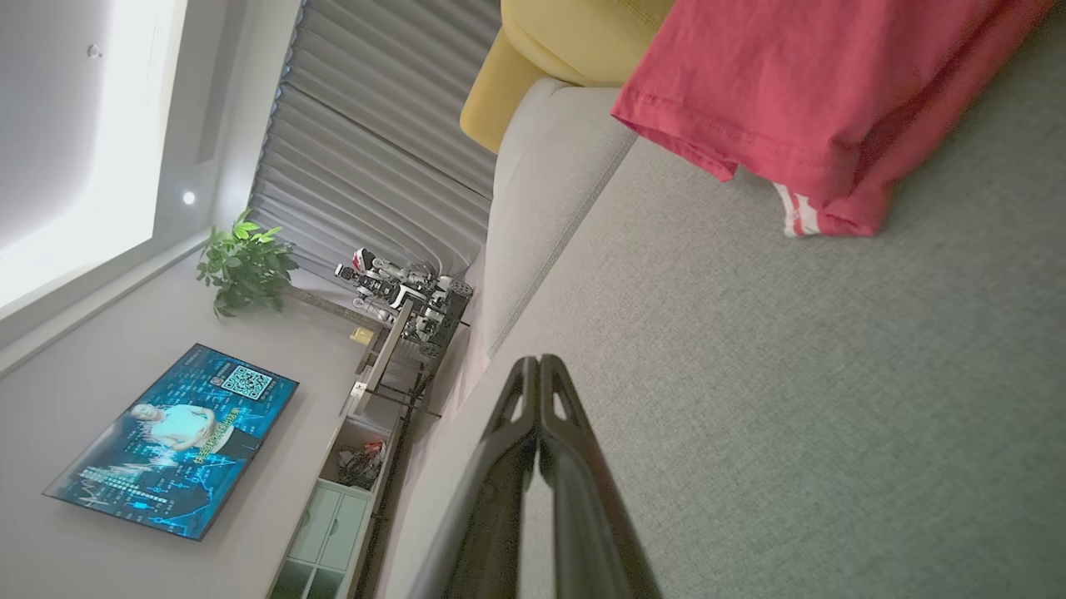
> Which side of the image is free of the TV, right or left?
right
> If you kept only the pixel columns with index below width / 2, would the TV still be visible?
yes
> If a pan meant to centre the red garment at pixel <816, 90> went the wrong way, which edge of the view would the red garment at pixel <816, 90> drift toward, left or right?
right
